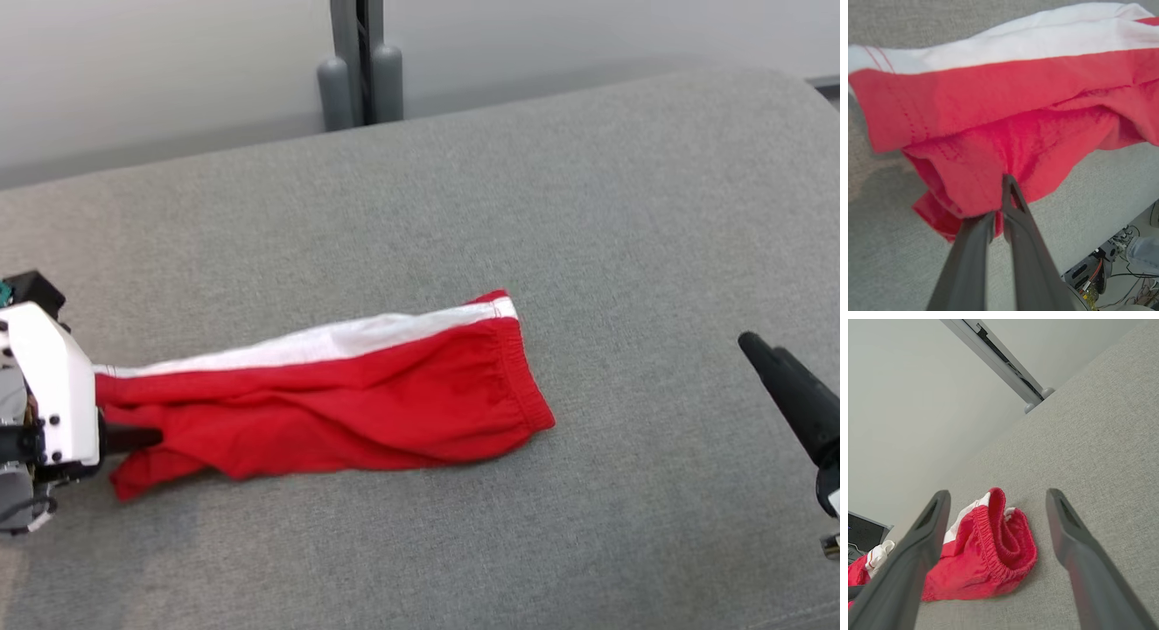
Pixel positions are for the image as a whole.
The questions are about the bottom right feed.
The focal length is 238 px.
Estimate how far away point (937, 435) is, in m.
0.81
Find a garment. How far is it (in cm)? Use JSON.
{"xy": [986, 558], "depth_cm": 23.2}
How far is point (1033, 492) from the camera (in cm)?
31.2
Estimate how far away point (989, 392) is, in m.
0.71
